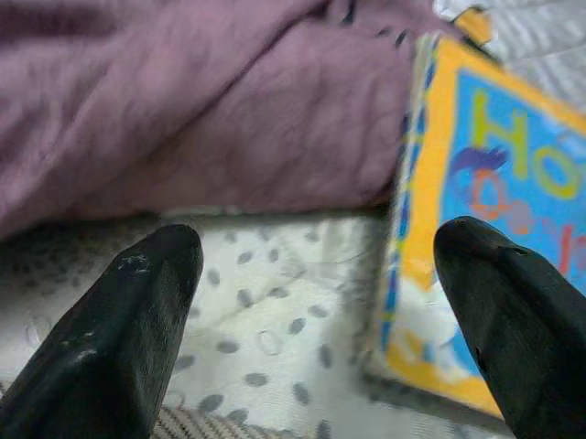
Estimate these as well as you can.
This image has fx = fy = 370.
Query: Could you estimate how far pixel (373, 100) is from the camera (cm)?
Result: About 15.6 centimeters.
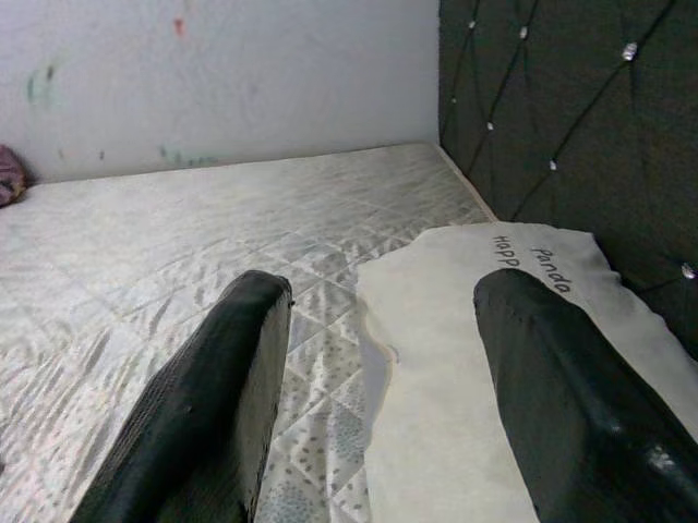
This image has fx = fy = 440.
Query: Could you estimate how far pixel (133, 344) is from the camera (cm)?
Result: About 67.7 centimeters.
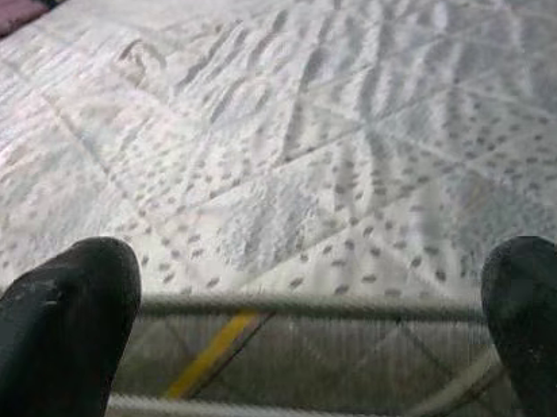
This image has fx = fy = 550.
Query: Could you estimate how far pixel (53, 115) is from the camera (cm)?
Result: About 62.2 centimeters.
